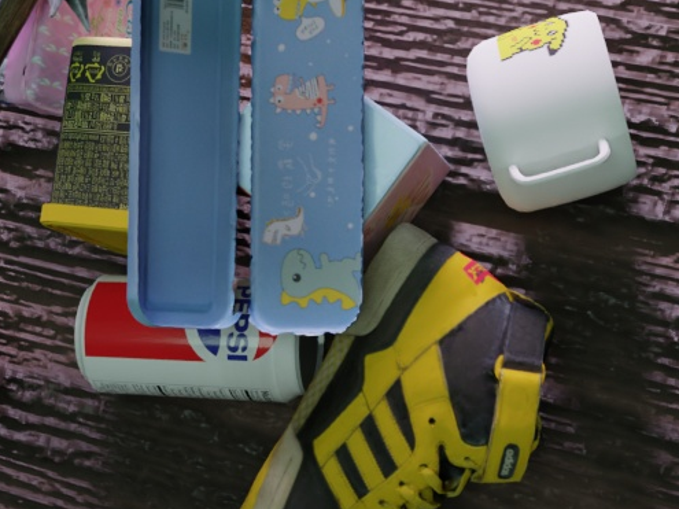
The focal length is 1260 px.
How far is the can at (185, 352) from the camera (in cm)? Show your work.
Endpoints: (75, 318), (306, 388)
Physical span ≈ 13.9 cm
Apparent span = √((306 - 75)² + (388 - 318)²) = 241 px
Depth = focal length × physical span / apparent span = 1260 × 13.9 / 241 = 72.7 cm
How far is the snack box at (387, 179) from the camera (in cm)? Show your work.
Endpoints: (241, 105), (424, 205)
Physical span ≈ 11.4 cm
Apparent span = √((424 - 241)² + (205 - 105)²) = 209 px
Depth = focal length × physical span / apparent span = 1260 × 11.4 / 209 = 68.7 cm
